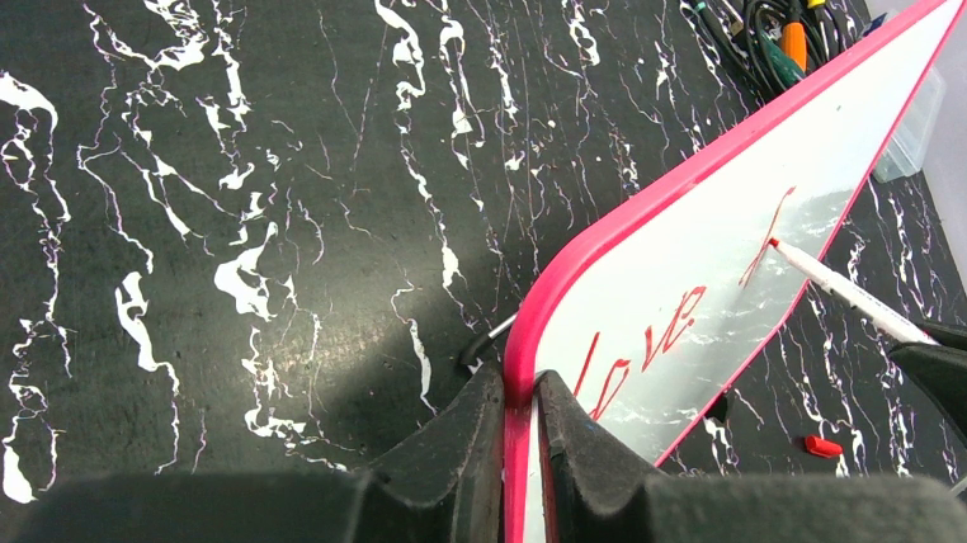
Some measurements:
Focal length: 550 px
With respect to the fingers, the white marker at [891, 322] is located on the right.
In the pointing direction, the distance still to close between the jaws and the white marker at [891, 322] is 7.5 centimetres.
